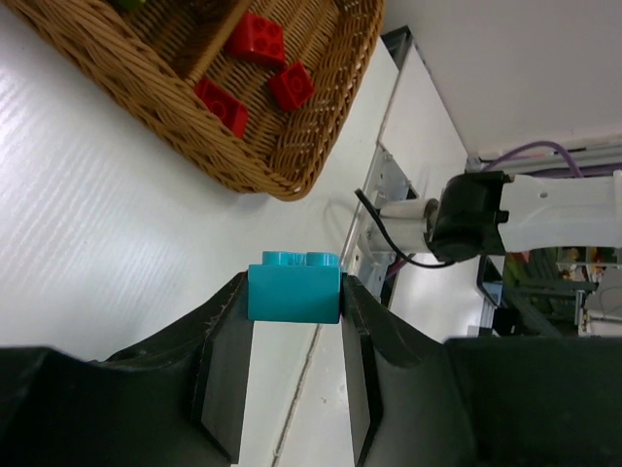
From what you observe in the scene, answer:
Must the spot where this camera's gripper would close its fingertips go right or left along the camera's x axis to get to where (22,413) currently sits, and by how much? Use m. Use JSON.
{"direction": "left", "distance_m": 0.020}

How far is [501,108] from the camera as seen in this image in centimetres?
64.2

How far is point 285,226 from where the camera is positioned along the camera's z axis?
1.248ft

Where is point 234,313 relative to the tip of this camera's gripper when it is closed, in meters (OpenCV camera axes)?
(-0.016, 0.004, -0.041)

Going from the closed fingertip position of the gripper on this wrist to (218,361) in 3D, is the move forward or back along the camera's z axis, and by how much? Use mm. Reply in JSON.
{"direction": "back", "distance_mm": 60}

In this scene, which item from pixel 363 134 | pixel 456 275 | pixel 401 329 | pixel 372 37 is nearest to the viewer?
pixel 401 329

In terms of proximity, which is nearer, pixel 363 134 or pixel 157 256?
pixel 157 256

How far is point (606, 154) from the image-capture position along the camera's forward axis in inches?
24.26

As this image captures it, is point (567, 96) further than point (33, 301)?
Yes

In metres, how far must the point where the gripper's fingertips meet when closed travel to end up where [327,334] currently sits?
0.288

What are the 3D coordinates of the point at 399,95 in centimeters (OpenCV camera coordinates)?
(12.4, -20.1, 55.2)

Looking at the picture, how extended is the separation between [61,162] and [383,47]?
44.7cm

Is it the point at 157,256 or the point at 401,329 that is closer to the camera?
the point at 401,329

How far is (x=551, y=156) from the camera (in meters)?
0.663

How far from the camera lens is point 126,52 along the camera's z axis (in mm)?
204

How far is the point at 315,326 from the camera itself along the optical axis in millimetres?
413

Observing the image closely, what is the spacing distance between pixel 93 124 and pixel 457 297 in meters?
0.651

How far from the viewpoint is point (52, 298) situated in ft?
0.750

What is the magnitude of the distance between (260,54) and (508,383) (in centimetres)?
34.1

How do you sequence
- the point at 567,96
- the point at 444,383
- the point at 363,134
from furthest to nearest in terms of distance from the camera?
1. the point at 567,96
2. the point at 363,134
3. the point at 444,383

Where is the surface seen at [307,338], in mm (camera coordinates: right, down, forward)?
(-7, 110, 403)

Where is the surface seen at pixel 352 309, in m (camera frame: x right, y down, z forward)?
(0.010, 0.021, 0.106)

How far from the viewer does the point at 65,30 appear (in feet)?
0.695

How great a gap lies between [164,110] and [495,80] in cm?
54.5

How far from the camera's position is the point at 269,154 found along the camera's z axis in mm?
349

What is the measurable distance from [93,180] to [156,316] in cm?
10.5

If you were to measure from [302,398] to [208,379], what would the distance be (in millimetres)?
339
